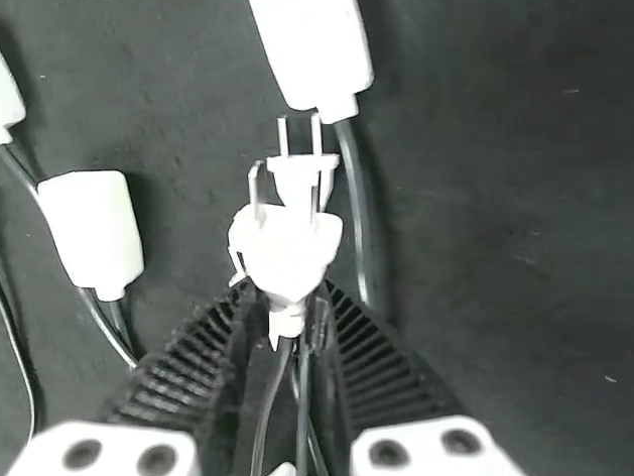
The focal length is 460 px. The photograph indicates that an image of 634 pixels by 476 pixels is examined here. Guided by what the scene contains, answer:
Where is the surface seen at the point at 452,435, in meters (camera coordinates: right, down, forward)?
(0.023, 0.034, 0.080)

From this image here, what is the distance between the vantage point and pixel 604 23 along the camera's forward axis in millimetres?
133

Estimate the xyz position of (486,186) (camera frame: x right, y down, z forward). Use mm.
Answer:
(57, -18, 155)

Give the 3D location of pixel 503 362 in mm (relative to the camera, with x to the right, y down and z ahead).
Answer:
(68, 45, 170)

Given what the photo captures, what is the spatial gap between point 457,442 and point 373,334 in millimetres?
32

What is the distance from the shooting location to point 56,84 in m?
0.19

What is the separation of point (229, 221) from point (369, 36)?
88 mm

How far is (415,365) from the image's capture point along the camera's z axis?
0.10 meters

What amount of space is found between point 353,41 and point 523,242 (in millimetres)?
87

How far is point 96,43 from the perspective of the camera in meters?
0.18

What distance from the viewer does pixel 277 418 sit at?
20.7cm

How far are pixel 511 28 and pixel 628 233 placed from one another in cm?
7.4

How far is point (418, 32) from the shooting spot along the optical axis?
0.486ft

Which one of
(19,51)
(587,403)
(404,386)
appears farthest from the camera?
(19,51)

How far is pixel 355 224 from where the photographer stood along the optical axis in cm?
16.8

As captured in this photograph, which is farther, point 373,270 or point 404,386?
point 373,270

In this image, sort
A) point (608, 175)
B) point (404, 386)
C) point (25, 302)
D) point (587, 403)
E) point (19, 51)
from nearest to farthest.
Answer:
point (404, 386)
point (608, 175)
point (587, 403)
point (19, 51)
point (25, 302)

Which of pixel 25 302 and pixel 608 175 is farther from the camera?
pixel 25 302

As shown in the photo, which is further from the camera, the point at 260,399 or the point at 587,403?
the point at 260,399

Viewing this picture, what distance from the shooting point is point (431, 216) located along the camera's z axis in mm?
163

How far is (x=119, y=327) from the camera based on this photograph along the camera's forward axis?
0.22 metres

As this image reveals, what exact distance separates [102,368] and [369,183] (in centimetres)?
16.6

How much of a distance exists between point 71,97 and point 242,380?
15.6cm
